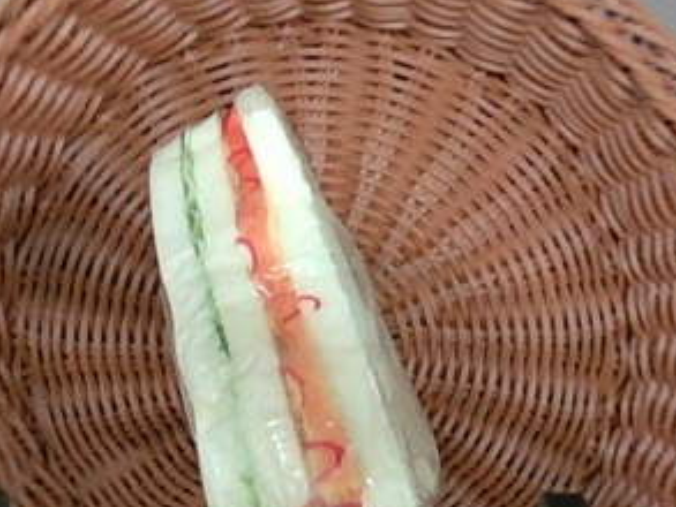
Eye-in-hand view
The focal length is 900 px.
closer to camera: point (536, 282) or point (169, 233)? Reply in plain English.

That's point (169, 233).

closer to camera: point (38, 19) or point (577, 144)? Reply in plain English.

That's point (38, 19).

What's the range from the camera to point (238, 137)? Reply in plain English.

Estimated at 0.264m.

